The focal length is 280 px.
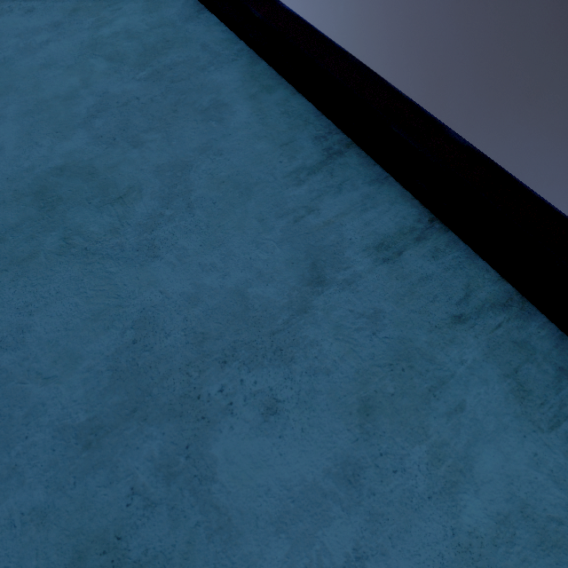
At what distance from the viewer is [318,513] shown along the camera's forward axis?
675 millimetres

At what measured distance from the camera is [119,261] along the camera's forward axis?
0.96 m

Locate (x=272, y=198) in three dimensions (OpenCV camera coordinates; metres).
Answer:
(-0.04, -0.32, 1.05)

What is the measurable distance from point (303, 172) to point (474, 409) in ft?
3.10

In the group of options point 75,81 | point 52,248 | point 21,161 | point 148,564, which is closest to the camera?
point 148,564

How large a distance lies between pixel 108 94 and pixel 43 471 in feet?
4.86

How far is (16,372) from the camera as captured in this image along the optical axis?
815 mm

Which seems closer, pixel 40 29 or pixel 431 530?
pixel 431 530

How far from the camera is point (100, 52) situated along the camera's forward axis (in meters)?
1.44

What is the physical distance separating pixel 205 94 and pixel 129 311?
104 cm

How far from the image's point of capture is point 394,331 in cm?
85

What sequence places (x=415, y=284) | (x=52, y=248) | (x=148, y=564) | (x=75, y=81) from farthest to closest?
(x=75, y=81)
(x=52, y=248)
(x=415, y=284)
(x=148, y=564)

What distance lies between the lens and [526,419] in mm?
750

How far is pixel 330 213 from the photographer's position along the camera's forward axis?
102 cm

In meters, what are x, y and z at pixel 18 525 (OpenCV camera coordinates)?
(-0.63, 0.57, 0.67)

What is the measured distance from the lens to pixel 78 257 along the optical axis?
37.9 inches

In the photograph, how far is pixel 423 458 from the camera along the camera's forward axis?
717mm

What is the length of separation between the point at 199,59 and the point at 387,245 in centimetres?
132

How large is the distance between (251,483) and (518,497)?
25.4 inches

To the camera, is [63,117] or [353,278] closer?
[353,278]

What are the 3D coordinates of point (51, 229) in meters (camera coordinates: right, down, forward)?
(-0.83, -0.19, 1.01)

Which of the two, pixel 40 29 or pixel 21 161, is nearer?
pixel 21 161

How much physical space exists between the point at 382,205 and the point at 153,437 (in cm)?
102
